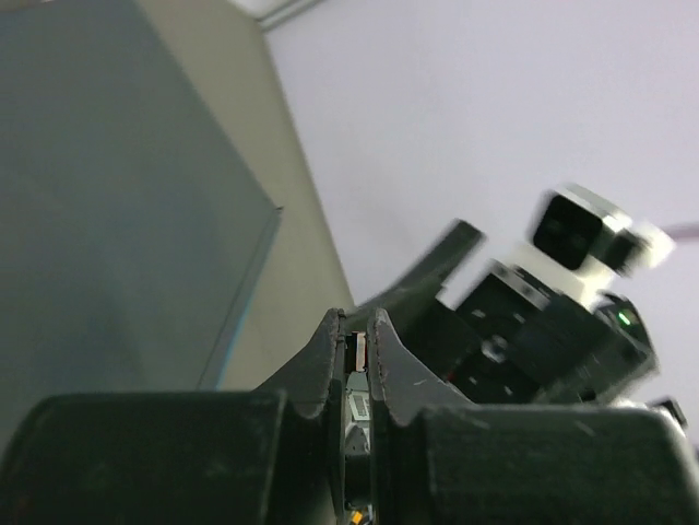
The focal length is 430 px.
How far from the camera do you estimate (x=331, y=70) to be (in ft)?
2.632

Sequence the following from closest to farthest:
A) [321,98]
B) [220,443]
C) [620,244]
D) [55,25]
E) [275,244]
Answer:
1. [220,443]
2. [620,244]
3. [55,25]
4. [275,244]
5. [321,98]

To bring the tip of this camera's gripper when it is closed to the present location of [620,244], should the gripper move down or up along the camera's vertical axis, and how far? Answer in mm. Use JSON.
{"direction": "up", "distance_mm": 30}

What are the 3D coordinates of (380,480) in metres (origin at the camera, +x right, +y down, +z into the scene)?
(0.003, 0.029, 0.057)

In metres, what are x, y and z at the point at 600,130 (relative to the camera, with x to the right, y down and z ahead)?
(0.393, -0.212, 0.677)

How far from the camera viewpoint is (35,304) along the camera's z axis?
246 mm

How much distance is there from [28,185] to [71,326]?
9.2 cm

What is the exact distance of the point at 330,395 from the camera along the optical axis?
7.6 centimetres

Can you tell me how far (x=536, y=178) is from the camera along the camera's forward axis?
0.716 m

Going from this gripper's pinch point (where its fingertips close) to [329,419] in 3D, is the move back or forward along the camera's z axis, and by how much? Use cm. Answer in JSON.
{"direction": "back", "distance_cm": 10.1}

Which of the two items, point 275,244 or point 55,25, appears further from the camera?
point 275,244

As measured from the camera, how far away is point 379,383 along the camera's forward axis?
83 mm

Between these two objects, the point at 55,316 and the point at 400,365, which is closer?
the point at 400,365

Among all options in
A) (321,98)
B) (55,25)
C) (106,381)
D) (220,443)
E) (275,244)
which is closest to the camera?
(220,443)

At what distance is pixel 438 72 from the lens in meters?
0.744

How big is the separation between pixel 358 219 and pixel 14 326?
629 millimetres

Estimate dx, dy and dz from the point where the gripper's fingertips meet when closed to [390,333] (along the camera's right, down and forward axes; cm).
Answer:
(0.9, 0.0, -3.1)

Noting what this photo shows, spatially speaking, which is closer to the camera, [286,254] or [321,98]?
[286,254]

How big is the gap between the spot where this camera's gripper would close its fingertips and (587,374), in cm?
14.2

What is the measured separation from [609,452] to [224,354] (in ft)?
1.262

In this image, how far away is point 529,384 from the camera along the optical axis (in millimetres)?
245

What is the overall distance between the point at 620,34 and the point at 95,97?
2.388 feet

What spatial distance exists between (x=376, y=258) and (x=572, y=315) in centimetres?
58.4

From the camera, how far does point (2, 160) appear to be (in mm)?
252

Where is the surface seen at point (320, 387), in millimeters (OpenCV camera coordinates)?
(-6, 23, 80)

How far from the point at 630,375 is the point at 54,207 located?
0.352 metres

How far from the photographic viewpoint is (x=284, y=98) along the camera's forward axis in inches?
31.29
